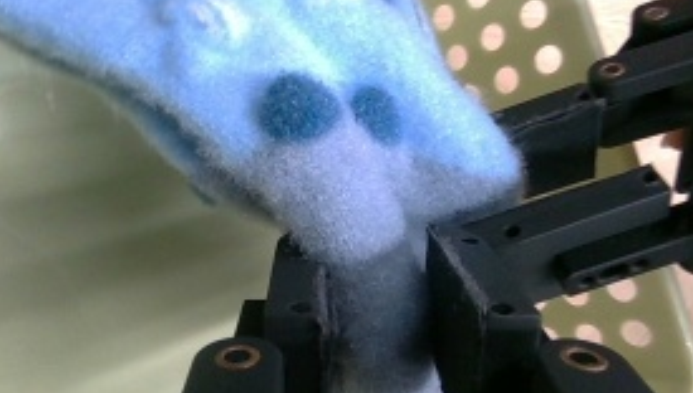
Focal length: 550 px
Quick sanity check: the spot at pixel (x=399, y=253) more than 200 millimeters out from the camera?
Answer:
No.
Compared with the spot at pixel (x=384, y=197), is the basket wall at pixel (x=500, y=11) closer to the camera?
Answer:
No.
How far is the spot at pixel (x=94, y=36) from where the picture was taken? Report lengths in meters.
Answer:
Around 0.078 meters.
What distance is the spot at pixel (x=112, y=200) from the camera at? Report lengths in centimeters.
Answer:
Around 15.7 centimeters.
